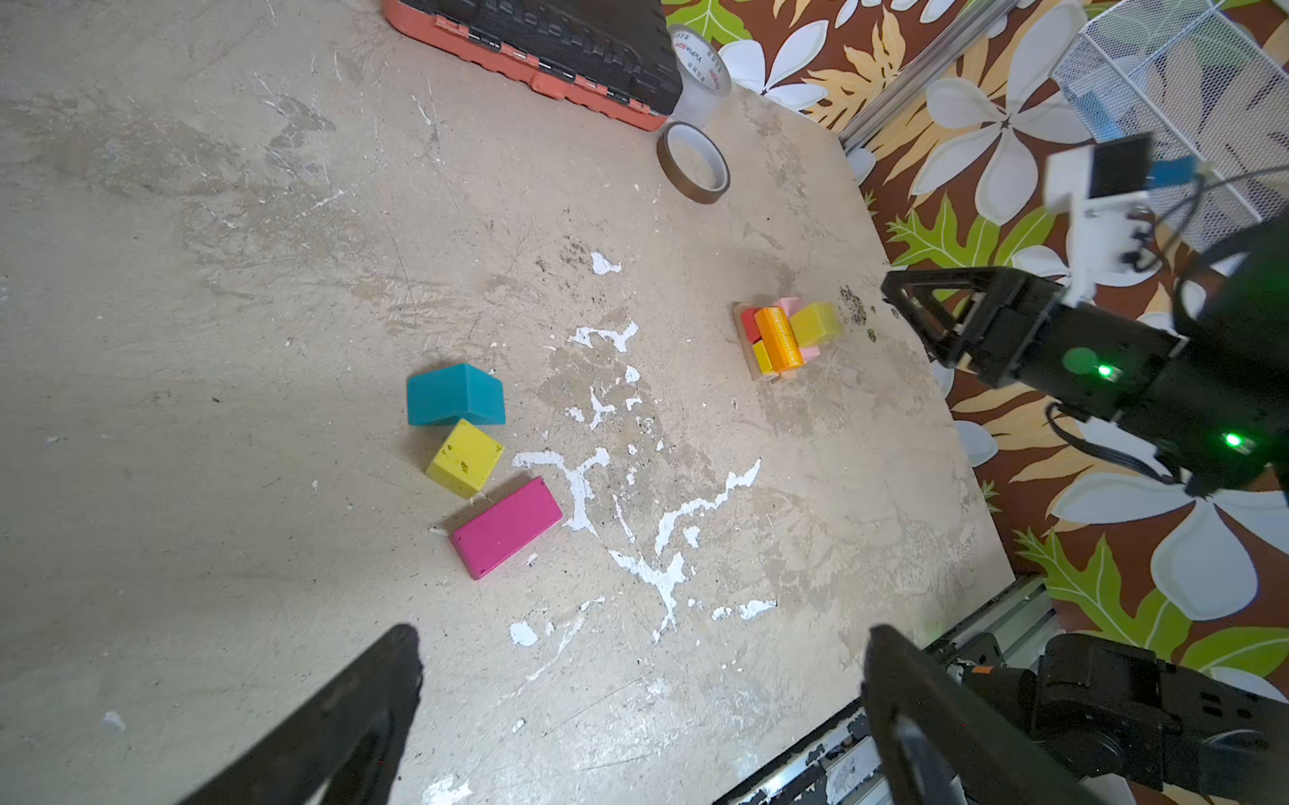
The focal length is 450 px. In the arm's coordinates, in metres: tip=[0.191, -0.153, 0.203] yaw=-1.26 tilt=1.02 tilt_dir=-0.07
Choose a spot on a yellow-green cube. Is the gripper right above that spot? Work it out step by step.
Yellow-green cube: at (467, 457)
Going straight down, the gripper lands at: (450, 642)
Offset right in the picture ≈ -0.011 m, after correcting for the viewing angle (in raw pixels, the point is right of the landing spot)
Offset up in the picture ≈ 0.087 m
Picture right, in the arm's axes = (cos(yaw), sin(yaw)) = (cos(-1.26), sin(-1.26)) = (0.306, -0.952)
Picture up, in the arm's axes = (-sin(yaw), cos(yaw)) = (0.952, 0.306)
Move = offset right × picture right + offset up × picture up = -0.011 × (0.306, -0.952) + 0.087 × (0.952, 0.306) = (0.079, 0.037) m
Target = tip + move = (0.191, -0.153) + (0.079, 0.037) = (0.270, -0.116) m
Distance to move = √(0.079² + 0.037²) = 0.087 m
Lined up (within 0.02 m)? 0.087 ≥ 0.02, so no
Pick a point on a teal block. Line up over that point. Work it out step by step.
Teal block: at (458, 392)
Going straight down, the gripper lands at: (450, 642)
Offset right in the picture ≈ -0.021 m
Offset up in the picture ≈ 0.124 m
Picture right, in the arm's axes = (cos(yaw), sin(yaw)) = (cos(-1.26), sin(-1.26)) = (0.306, -0.952)
Picture up, in the arm's axes = (-sin(yaw), cos(yaw)) = (0.952, 0.306)
Move = offset right × picture right + offset up × picture up = -0.021 × (0.306, -0.952) + 0.124 × (0.952, 0.306) = (0.112, 0.058) m
Target = tip + move = (0.191, -0.153) + (0.112, 0.058) = (0.303, -0.095) m
Distance to move = √(0.112² + 0.058²) = 0.126 m
Lined up to begin with (within 0.02 m)? 0.126 ≥ 0.02, so no
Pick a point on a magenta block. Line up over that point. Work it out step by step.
Magenta block: at (512, 524)
Going straight down, the gripper lands at: (450, 642)
Offset right in the picture ≈ 0.023 m
Offset up in the picture ≈ 0.058 m
Picture right, in the arm's axes = (cos(yaw), sin(yaw)) = (cos(-1.26), sin(-1.26)) = (0.306, -0.952)
Picture up, in the arm's axes = (-sin(yaw), cos(yaw)) = (0.952, 0.306)
Move = offset right × picture right + offset up × picture up = 0.023 × (0.306, -0.952) + 0.058 × (0.952, 0.306) = (0.062, -0.004) m
Target = tip + move = (0.191, -0.153) + (0.062, -0.004) = (0.253, -0.157) m
Distance to move = √(0.062² + (-0.004)²) = 0.062 m
Lined up to begin with (within 0.02 m)? 0.062 ≥ 0.02, so no
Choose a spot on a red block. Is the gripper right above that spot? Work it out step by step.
Red block: at (749, 314)
Going straight down, the gripper lands at: (450, 642)
Offset right in the picture ≈ 0.227 m
Offset up in the picture ≈ 0.262 m
Picture right, in the arm's axes = (cos(yaw), sin(yaw)) = (cos(-1.26), sin(-1.26)) = (0.306, -0.952)
Picture up, in the arm's axes = (-sin(yaw), cos(yaw)) = (0.952, 0.306)
Move = offset right × picture right + offset up × picture up = 0.227 × (0.306, -0.952) + 0.262 × (0.952, 0.306) = (0.319, -0.136) m
Target = tip + move = (0.191, -0.153) + (0.319, -0.136) = (0.510, -0.289) m
Distance to move = √(0.319² + (-0.136)²) = 0.347 m
Lined up (within 0.02 m)? 0.347 ≥ 0.02, so no
